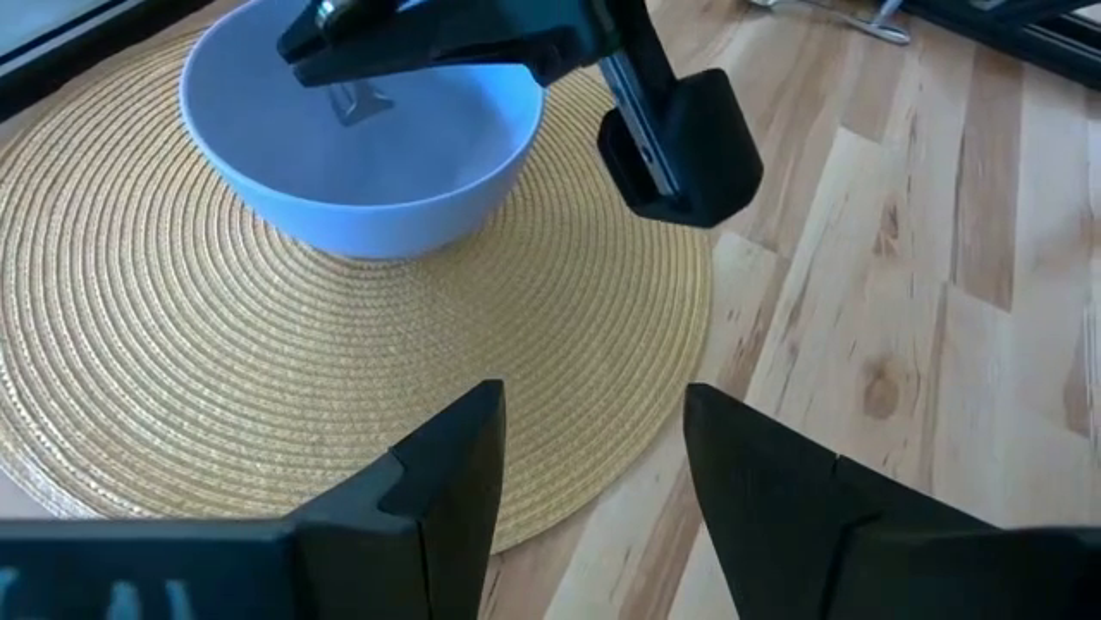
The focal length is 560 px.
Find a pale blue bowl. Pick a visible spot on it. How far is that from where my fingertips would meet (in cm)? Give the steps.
Where the fingertips would meet: at (605, 413), depth ≈ 11.0 cm
Pale blue bowl: at (360, 164), depth ≈ 29.7 cm
Forward = object depth − fingertip depth = 29.7 − 11.0 = 18.7 cm
Right of the fingertips ≈ -11.4 cm
Down from the fingertips ≈ -10.0 cm
Distance = √(forward² + right² + down²) = √(18.7² + (-11.4)² + (-10.0)²) = 24.1 cm
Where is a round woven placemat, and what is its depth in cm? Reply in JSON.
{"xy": [205, 360], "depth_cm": 24.8}
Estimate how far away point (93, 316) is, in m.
0.251
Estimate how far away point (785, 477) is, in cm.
6.9
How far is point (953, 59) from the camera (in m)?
0.481
